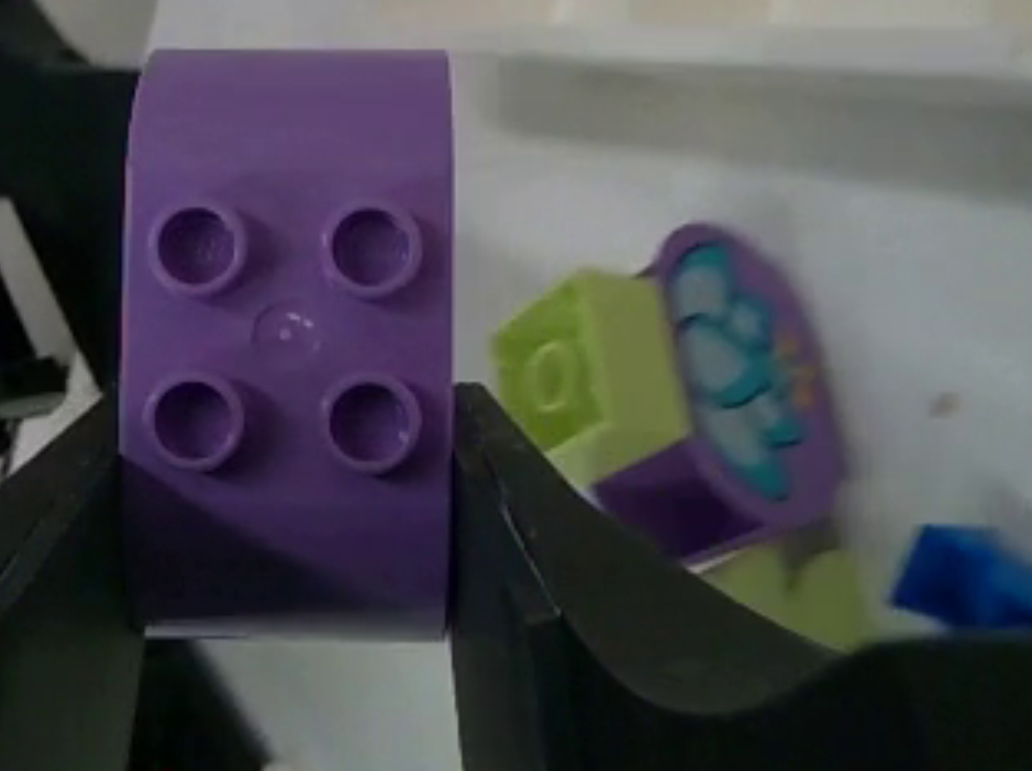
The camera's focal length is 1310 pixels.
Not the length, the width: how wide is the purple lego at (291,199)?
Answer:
around 31 mm
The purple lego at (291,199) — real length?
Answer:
around 57 mm
